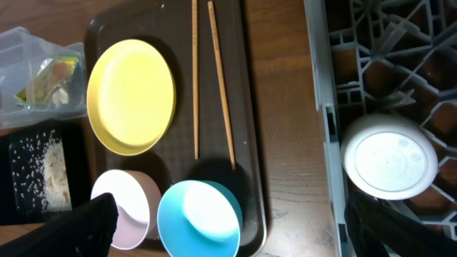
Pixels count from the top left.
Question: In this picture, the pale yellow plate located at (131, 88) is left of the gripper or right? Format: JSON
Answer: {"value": "left"}

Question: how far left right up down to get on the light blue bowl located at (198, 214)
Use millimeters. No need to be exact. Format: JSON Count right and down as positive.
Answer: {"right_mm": -42, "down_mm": 189}

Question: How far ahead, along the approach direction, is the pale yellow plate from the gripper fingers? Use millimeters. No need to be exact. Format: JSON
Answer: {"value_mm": 304}

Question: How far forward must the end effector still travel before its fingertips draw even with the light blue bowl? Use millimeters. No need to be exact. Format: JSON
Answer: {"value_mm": 186}

